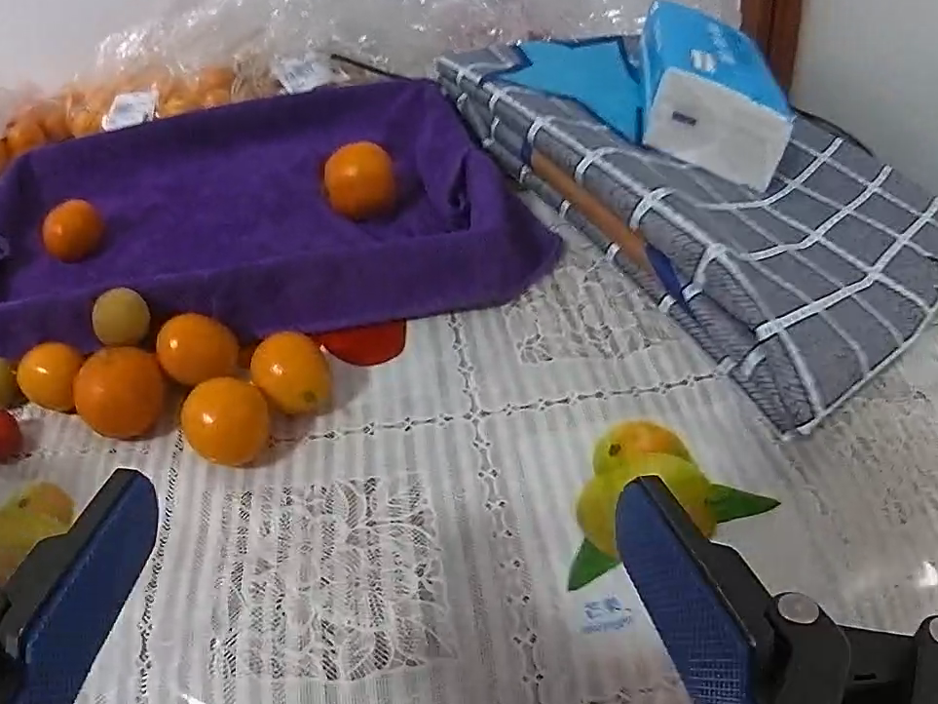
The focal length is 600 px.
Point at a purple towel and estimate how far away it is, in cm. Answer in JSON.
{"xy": [219, 223], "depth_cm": 34.9}
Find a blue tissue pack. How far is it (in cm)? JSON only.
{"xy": [717, 108], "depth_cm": 29.2}
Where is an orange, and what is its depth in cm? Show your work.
Location: (225, 421)
Edge pixels: (225, 377), (225, 464)
Size in the image = 464 - 377 = 87 px
Physical size ≈ 3.3 cm
Distance = focal length * physical size / size in the image = 600 * 3.3 / 87 = 22.8 cm
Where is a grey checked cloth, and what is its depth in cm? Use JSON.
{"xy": [814, 280], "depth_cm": 23.5}
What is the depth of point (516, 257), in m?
0.274
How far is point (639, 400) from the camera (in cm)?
22.9
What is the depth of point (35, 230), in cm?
37.5
